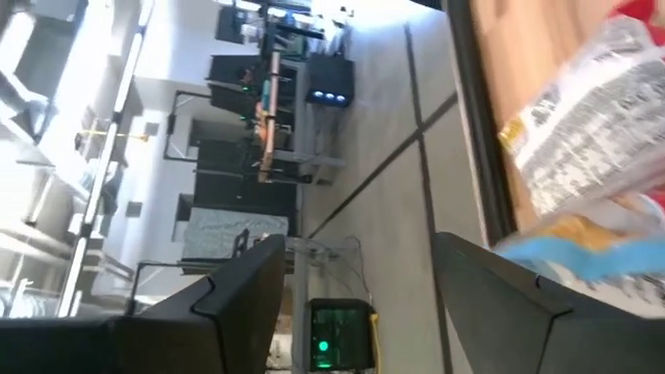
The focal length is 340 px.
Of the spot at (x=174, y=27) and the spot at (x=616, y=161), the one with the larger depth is the spot at (x=174, y=27).
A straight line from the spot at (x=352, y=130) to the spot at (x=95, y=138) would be 2.97 metres long.
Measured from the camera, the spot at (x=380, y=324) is 2.56 metres away.
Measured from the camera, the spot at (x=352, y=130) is 3.66 metres away.
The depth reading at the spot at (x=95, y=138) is 3.85 metres.
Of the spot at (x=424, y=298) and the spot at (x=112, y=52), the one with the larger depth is the spot at (x=112, y=52).
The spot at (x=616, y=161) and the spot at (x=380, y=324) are 2.60 metres apart.
